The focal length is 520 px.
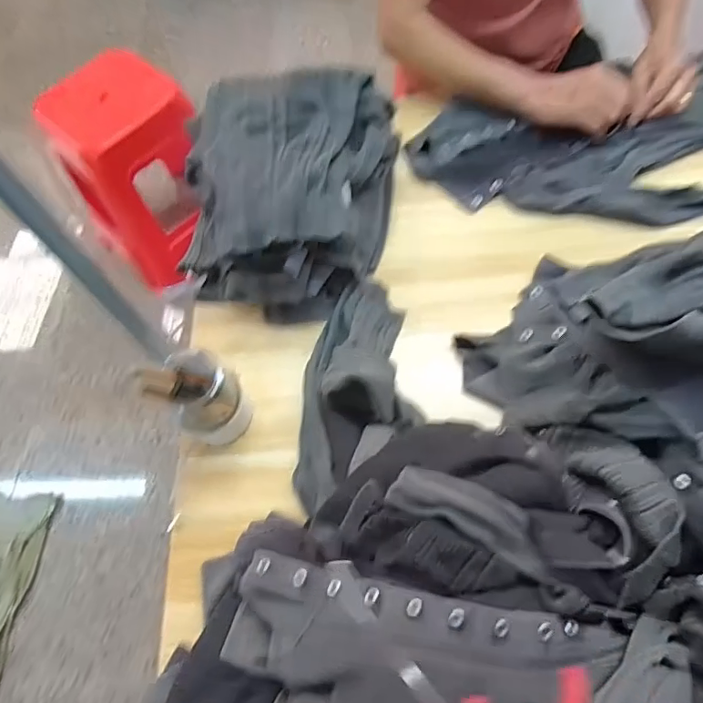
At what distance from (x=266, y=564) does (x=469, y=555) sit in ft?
0.610

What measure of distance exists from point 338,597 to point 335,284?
0.381 metres

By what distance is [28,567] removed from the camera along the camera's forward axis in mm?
1267

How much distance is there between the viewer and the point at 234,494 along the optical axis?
61.0 centimetres

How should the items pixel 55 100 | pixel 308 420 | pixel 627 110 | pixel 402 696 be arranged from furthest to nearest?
1. pixel 55 100
2. pixel 627 110
3. pixel 308 420
4. pixel 402 696

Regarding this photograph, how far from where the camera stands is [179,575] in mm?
567

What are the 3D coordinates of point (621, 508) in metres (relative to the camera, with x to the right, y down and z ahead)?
(0.243, 0.141, 0.472)

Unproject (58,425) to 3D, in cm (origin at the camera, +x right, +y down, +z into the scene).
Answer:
(-79.3, 20.1, 142.0)

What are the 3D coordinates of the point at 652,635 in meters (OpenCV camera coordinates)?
(0.260, 0.245, 0.452)

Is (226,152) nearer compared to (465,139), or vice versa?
(226,152)

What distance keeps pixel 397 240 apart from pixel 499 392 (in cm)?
26.8

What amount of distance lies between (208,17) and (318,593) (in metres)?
2.374

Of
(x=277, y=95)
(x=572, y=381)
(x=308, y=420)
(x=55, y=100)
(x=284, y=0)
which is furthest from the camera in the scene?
(x=284, y=0)

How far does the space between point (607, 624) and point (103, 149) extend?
4.566 feet

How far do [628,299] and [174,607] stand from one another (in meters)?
0.560

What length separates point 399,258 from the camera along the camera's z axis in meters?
0.734

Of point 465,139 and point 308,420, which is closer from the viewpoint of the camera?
point 308,420

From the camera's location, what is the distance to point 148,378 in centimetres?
50.4

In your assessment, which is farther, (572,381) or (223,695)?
(572,381)

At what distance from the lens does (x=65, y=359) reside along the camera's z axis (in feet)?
4.841

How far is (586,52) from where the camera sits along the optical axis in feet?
3.364

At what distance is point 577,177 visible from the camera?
0.744m

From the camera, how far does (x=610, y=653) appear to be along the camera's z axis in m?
0.444
